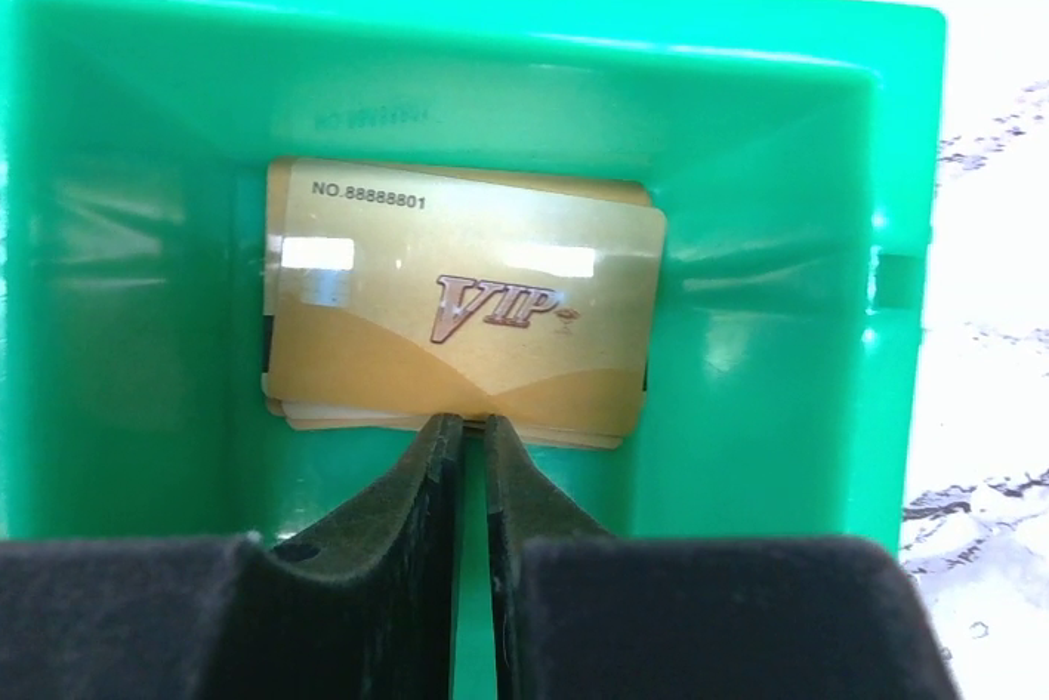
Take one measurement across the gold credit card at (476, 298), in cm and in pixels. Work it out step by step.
Actual span: about 8.5 cm
Opposite edges: (266, 286), (652, 309)
Span in the image = sqrt((652 - 266)^2 + (309 - 286)^2) = 387 px
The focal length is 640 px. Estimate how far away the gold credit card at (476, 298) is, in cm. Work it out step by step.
Distance = focal length * actual span / span in the image = 640 * 8.5 / 387 = 14.1 cm
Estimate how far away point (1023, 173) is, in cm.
16.8
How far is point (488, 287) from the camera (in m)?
0.143
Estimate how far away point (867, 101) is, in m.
0.088
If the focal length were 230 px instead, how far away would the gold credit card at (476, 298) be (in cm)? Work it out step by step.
Distance = focal length * actual span / span in the image = 230 * 8.5 / 387 = 5.1 cm
